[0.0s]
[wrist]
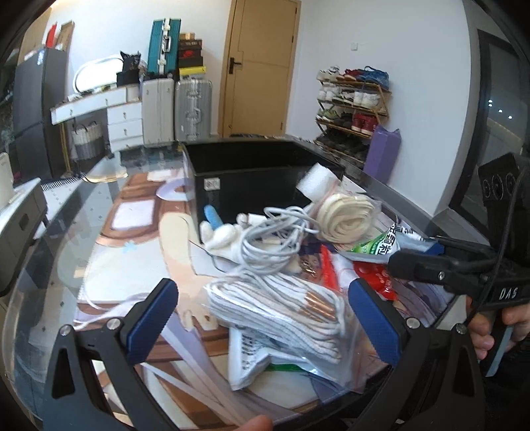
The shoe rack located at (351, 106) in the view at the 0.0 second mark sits 1340 mm from the camera.
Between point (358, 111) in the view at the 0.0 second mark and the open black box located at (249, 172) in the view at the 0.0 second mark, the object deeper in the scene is point (358, 111) in the view at the 0.0 second mark.
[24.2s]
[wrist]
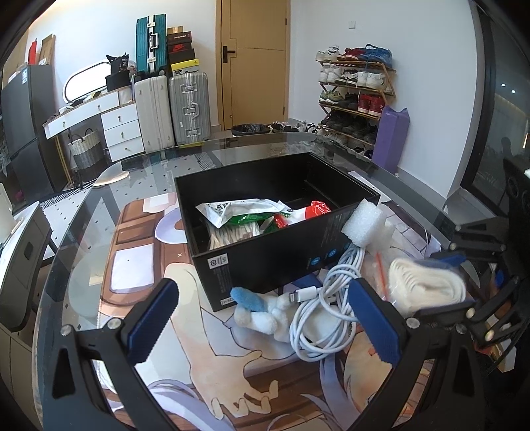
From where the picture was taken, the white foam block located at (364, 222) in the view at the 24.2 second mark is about 155 mm away.
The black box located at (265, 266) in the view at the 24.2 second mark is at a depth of 148 mm.
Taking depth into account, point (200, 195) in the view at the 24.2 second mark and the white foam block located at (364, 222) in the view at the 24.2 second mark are 169 mm apart.
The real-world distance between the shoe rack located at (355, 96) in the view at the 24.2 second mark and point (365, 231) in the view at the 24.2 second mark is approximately 1715 mm.
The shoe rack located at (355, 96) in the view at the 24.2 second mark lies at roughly 1339 mm from the camera.
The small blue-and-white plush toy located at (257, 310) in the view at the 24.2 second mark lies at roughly 135 mm from the camera.
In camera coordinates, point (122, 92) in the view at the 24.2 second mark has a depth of 1145 mm.
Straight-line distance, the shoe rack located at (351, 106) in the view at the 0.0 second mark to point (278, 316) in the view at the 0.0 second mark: 1718 mm.
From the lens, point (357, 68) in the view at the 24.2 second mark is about 1145 mm away.
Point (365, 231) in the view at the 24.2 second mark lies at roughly 154 mm from the camera.
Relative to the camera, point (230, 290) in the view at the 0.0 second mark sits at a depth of 120 mm.
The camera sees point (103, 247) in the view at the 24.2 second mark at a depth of 210 mm.
